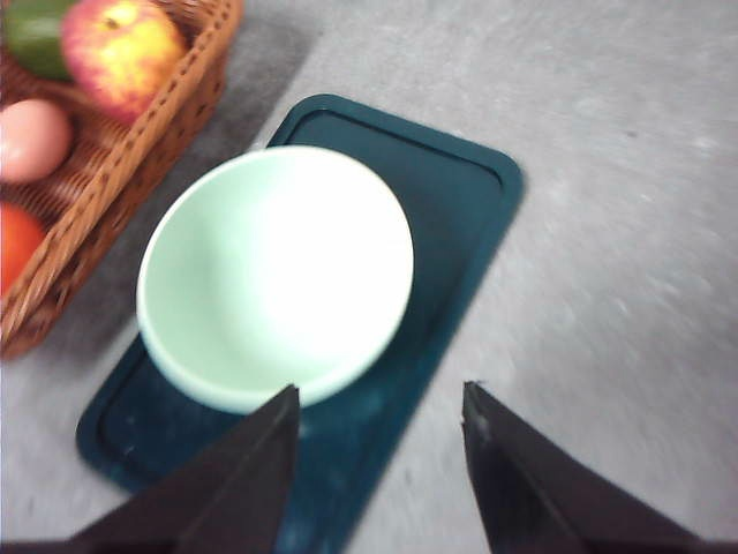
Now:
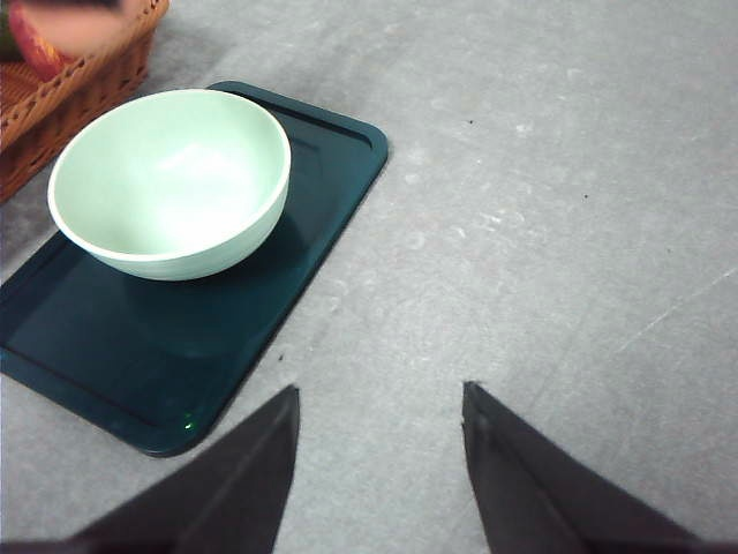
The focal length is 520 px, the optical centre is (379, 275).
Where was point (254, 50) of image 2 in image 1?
[346, 39]
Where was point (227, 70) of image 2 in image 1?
[317, 73]
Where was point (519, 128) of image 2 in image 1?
[700, 143]
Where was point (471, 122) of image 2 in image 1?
[633, 136]
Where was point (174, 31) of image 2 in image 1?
[249, 18]
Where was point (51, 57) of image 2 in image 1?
[118, 99]
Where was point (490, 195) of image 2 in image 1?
[663, 251]
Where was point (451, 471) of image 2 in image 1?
out of view
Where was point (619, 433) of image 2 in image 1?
out of view
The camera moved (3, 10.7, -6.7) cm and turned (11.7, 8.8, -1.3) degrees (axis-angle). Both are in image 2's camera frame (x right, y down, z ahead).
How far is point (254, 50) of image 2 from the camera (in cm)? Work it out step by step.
Match in image 1: (346, 39)
Lens distortion: small
Corrected for the turn = (346, 39) rotated by (-11.7, -8.8, 1.3) degrees = (273, 153)
Disparity in y = 153 - 50 = 103 px
Pixels from centre = 153 - 275 = -122 px
Depth = (focal length × move down - pixels from centre × move ahead) / disparity = (520 × 10.7 - (-122) × (-6.7)) / 103 = (5564 - 817.4) / 103 = 4746.6 / 103 = 46.1 cm
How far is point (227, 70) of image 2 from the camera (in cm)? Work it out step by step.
Match in image 1: (317, 73)
Lens distortion: small
Corrected for the turn = (317, 73) rotated by (-11.7, -8.8, 1.3) degrees = (243, 182)
Disparity in y = 182 - 70 = 112 px
Pixels from centre = 182 - 275 = -93 px
Depth = (focal length × move down - pixels from centre × move ahead) / disparity = (520 × 10.7 - (-93) × (-6.7)) / 112 = (5564 - 623.1) / 112 = 4940.9 / 112 = 44.1 cm
